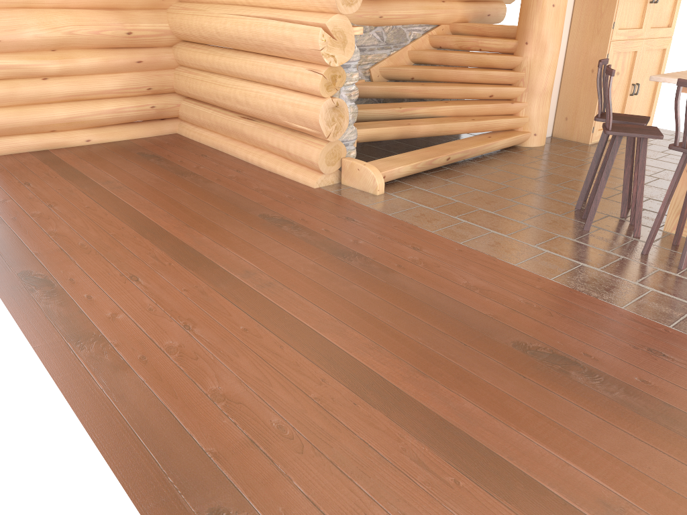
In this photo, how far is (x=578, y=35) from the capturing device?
7.79 metres

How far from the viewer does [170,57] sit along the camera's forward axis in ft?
25.1

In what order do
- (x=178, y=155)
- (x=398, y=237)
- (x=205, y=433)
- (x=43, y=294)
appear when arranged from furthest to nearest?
(x=178, y=155)
(x=398, y=237)
(x=43, y=294)
(x=205, y=433)

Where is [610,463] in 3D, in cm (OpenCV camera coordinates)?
(114, 88, 255)

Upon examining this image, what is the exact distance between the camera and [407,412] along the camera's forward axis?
9.26ft

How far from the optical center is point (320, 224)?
505cm

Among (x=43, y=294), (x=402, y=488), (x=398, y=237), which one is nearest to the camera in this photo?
(x=402, y=488)

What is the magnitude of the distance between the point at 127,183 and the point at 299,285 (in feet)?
9.45

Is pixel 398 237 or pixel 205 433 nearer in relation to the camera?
pixel 205 433

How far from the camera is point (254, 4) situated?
6285 millimetres

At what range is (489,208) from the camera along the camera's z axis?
555 centimetres

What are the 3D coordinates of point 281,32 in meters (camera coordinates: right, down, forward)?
(-0.60, -2.16, 5.71)

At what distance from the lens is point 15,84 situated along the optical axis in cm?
669

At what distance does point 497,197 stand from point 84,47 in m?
5.11

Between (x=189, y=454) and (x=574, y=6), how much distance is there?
7.56 meters

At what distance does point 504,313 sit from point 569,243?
4.68 feet

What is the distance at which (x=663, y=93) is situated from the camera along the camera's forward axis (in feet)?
33.9

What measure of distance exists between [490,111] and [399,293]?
14.5 ft

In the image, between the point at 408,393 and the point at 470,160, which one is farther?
the point at 470,160

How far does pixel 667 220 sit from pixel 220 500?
444 centimetres

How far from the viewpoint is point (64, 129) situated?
719 centimetres

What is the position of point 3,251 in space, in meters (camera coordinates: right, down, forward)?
(-2.51, -0.05, 4.40)

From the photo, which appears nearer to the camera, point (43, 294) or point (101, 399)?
point (101, 399)
